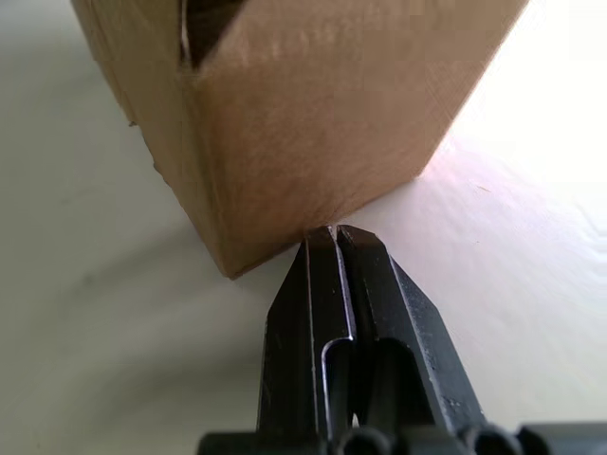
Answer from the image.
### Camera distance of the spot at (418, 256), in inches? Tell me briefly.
Somewhere near 4.2 inches.

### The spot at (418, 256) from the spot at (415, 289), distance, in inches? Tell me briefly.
About 1.5 inches apart.

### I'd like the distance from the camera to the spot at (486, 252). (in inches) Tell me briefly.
Its depth is about 4.3 inches.

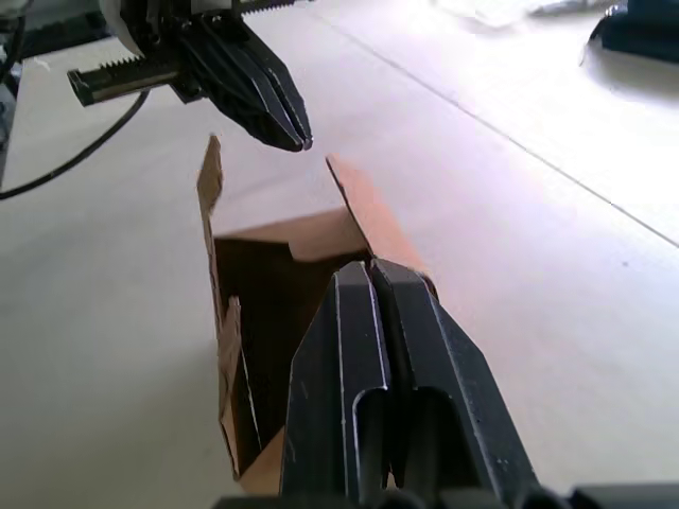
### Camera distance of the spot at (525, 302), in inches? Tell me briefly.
Somewhere near 8.2 inches.

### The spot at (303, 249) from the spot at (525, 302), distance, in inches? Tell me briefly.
About 4.5 inches apart.

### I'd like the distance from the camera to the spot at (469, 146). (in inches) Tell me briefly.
Its depth is about 12.1 inches.

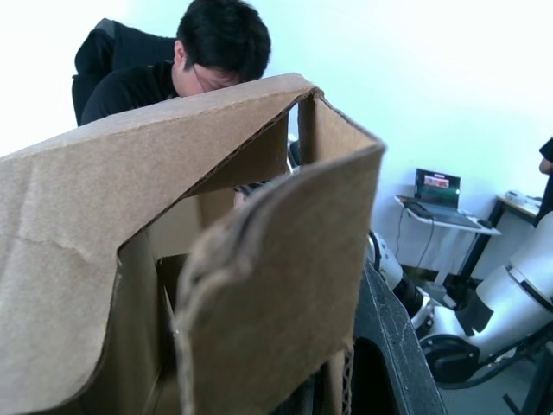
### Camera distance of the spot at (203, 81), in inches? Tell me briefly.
Somewhere near 32.7 inches.

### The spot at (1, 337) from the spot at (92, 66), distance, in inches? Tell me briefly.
About 41.8 inches apart.

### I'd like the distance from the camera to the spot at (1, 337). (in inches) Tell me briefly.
Its depth is about 2.8 inches.

